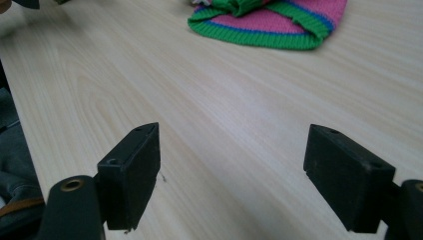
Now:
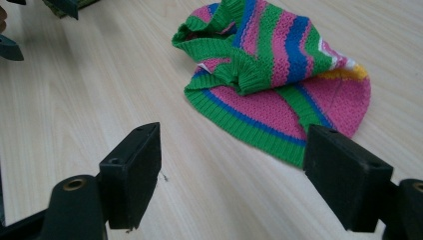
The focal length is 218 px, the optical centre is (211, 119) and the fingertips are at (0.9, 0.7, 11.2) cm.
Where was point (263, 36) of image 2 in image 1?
out of view
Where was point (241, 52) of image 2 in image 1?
out of view
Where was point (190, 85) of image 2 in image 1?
[192, 17]
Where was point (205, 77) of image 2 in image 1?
[204, 11]
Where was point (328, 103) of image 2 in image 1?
[314, 5]
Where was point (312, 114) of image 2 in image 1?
[303, 13]
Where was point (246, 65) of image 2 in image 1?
out of view
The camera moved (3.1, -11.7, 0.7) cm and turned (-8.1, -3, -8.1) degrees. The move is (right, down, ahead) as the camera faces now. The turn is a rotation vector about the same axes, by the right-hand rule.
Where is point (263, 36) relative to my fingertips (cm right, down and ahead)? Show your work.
Same point in image 1: out of view, so can't triangulate
Depth ≈ 19.8 cm
Right of the camera = (x - centre x) * depth / focal length = (263 - 211) * 19.8 / 218 = 4.7 cm
Down from the camera = (y - centre y) * depth / focal length = (36 - 119) * 19.8 / 218 = -7.5 cm
From the fingertips = (right, down, depth) - fingertips = (4.7, -7.5, 19.8) - (0.9, 0.7, 11.2) = (3.8, -8.2, 8.6) cm
Is that point where the fingertips would close? no
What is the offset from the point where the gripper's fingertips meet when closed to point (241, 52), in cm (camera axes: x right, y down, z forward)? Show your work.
Same point in image 1: out of view, so can't triangulate
Depth ≈ 18.3 cm
Right of the camera = (x - centre x) * depth / focal length = (241 - 211) * 18.3 / 218 = 2.5 cm
Down from the camera = (y - centre y) * depth / focal length = (52 - 119) * 18.3 / 218 = -5.6 cm
From the fingertips = (right, down, depth) - fingertips = (2.5, -5.6, 18.3) - (0.9, 0.7, 11.2) = (1.6, -6.3, 7.1) cm
Is that point where the fingertips would close? no
